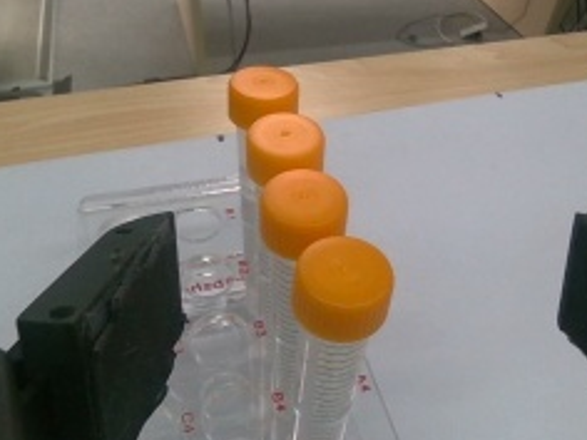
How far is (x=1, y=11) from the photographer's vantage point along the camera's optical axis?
1.899 meters

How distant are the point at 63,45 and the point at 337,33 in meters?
0.889

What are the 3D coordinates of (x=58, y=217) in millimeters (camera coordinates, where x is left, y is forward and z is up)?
(122, 287, 1)

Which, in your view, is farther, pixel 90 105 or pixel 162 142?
pixel 90 105

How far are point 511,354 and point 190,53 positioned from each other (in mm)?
1658

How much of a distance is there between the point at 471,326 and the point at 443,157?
0.122m

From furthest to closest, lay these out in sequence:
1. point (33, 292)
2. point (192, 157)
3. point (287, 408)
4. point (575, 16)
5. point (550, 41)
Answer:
point (575, 16) → point (550, 41) → point (192, 157) → point (33, 292) → point (287, 408)

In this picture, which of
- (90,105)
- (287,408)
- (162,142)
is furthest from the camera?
(90,105)

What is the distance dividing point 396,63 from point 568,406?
31.0cm

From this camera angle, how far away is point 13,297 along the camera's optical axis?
0.825 feet

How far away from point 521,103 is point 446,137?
7.4 centimetres

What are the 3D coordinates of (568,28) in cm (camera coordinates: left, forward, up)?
(-89.3, 173.1, 62.2)

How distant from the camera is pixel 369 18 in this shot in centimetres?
195.9

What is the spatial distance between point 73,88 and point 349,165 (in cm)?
146.3

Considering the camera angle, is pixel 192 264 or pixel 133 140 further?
pixel 133 140

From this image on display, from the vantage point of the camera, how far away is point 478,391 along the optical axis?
8.73 inches

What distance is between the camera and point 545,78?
1.451 ft

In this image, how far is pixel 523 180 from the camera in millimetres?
318

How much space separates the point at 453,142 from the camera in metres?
0.340

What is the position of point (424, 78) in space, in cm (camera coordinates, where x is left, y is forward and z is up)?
(-10.5, 43.3, 11.3)

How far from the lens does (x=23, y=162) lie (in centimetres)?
34.6

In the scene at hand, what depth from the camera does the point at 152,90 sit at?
40.7 cm

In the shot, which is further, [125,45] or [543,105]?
[125,45]
